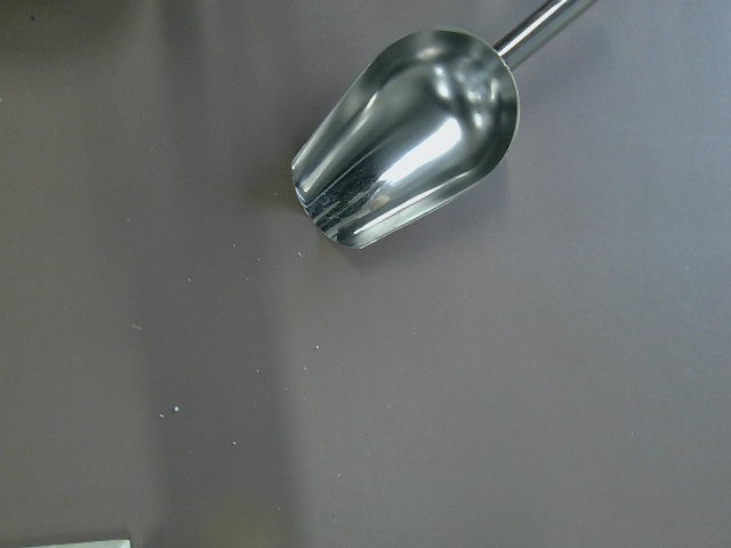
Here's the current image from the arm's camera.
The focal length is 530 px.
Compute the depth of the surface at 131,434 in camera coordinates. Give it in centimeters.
I'd say 35.3 centimeters.

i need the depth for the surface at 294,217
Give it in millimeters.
About 350 millimeters from the camera.

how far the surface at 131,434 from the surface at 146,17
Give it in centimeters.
The distance is about 27.6 centimeters.

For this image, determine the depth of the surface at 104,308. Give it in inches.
The surface at 104,308 sits about 13.8 inches away.

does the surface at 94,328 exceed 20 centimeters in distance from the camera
yes

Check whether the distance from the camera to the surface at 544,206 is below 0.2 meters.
no

